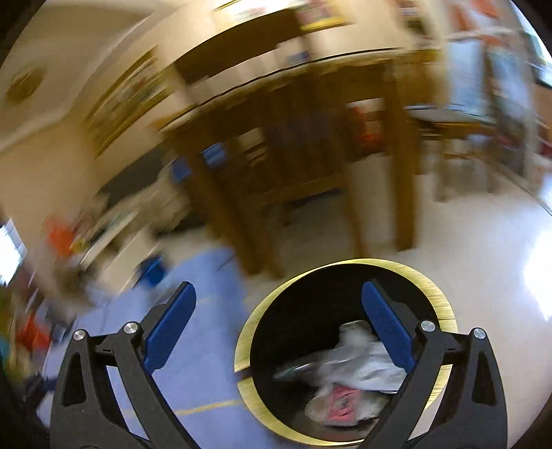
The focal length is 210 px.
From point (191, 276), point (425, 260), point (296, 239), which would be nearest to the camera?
point (191, 276)

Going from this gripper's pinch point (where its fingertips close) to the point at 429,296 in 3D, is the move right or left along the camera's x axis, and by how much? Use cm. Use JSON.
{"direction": "right", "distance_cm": 17.6}

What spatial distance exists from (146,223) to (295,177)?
1.71 m

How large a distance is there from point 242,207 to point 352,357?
61.2cm

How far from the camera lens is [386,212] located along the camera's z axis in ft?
3.48

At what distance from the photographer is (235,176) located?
703 mm

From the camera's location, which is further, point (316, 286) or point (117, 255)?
point (117, 255)

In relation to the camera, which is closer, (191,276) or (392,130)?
(191,276)

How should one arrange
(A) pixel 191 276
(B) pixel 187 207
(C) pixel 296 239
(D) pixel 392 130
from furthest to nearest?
1. (B) pixel 187 207
2. (C) pixel 296 239
3. (D) pixel 392 130
4. (A) pixel 191 276

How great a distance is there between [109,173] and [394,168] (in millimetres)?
3746

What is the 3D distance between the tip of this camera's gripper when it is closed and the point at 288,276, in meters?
0.84

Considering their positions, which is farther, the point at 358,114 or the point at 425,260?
the point at 358,114

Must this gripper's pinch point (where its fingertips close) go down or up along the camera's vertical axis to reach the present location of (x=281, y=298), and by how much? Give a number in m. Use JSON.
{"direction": "down", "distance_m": 0.074}

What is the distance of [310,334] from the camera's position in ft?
1.06

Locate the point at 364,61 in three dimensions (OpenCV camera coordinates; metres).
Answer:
(0.250, -0.466, 0.446)

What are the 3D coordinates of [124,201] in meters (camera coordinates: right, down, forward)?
(-2.067, -0.286, 2.290)

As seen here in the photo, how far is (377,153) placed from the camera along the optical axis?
71.46 inches

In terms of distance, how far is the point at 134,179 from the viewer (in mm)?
2283

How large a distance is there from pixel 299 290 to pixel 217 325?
0.13 m

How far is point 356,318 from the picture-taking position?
309mm

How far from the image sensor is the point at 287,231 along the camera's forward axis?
124.1 cm

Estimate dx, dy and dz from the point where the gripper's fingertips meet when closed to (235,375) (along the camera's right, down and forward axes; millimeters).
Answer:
(-48, 130, 54)

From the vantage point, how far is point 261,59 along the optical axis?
1630 mm

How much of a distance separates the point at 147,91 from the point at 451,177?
10.466 ft

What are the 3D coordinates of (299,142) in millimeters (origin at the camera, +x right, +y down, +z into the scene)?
(62, -246, 612)

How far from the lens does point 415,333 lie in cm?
6.1

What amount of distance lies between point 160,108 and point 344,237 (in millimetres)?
2476
